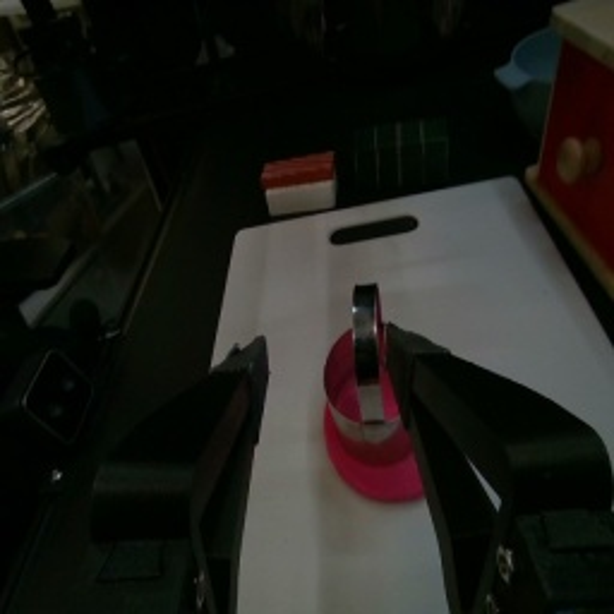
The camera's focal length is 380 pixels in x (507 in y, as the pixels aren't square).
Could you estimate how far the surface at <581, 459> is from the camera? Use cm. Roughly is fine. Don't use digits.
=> seven centimetres
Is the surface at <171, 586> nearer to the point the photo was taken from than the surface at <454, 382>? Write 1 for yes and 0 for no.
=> 1
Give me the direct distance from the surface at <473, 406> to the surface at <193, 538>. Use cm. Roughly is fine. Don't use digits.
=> six centimetres
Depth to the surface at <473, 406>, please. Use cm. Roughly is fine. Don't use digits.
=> nine centimetres
